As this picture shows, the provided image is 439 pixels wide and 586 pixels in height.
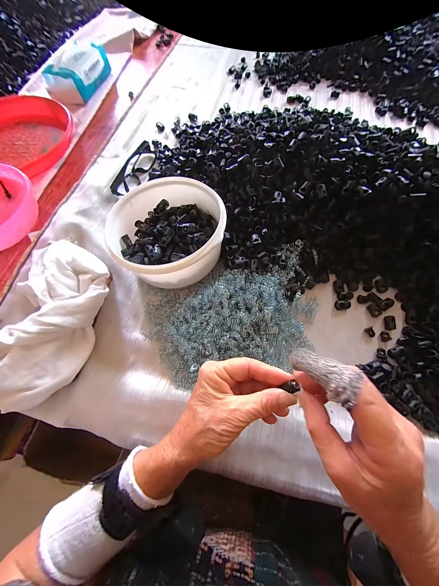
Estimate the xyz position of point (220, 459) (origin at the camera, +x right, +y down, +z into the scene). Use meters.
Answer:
(0.001, 0.196, 0.257)

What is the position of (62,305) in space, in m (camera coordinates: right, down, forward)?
(-0.197, 0.016, 0.275)

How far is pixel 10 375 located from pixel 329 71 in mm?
876

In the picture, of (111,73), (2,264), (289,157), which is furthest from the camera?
(111,73)

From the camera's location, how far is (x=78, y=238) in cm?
37.5

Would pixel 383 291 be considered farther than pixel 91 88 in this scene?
No

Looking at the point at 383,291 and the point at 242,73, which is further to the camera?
the point at 242,73

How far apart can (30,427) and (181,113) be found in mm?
907

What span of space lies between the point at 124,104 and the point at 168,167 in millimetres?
301

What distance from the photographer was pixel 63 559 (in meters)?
0.19

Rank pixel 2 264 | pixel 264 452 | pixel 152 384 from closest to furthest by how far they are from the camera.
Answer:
pixel 264 452 < pixel 152 384 < pixel 2 264

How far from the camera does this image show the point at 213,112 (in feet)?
1.69

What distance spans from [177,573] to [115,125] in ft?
2.45

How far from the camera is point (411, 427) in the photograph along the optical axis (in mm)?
154

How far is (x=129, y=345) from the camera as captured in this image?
0.31m

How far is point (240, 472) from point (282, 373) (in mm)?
144

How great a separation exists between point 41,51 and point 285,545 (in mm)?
1223

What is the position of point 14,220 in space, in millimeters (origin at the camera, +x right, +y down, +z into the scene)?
(-343, -121, 366)

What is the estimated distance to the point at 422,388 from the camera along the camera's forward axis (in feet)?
0.91

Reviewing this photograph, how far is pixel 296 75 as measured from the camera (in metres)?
0.55

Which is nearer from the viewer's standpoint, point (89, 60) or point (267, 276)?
point (267, 276)

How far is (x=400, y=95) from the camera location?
0.49m

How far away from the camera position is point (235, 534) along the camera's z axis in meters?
0.26
